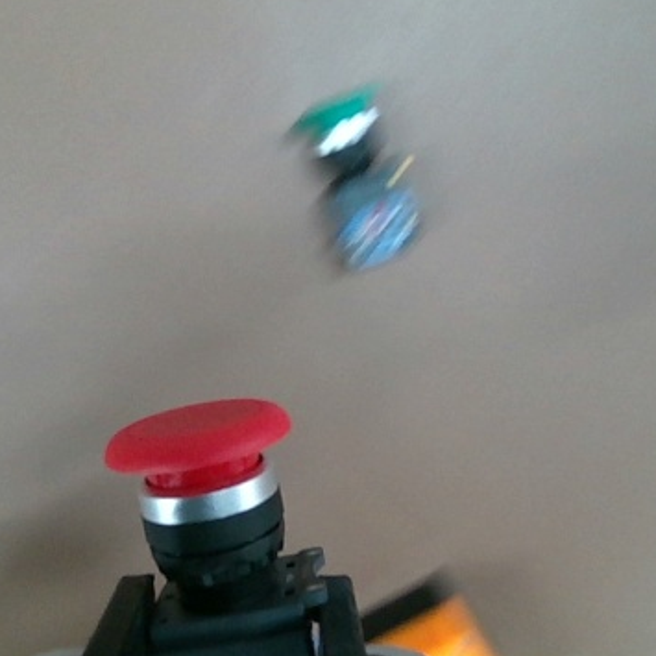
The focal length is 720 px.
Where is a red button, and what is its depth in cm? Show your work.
Pixel: (193, 449)
Edges: (115, 469), (289, 426)
Apparent span = sqrt((289 - 115)^2 + (469 - 426)^2) = 179 px
Real span ≈ 3.8 cm
Depth = focal length * real span / apparent span = 720 * 3.8 / 179 = 15.3 cm
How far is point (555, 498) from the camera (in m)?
0.417
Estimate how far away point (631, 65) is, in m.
0.353
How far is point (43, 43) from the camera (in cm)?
35.0
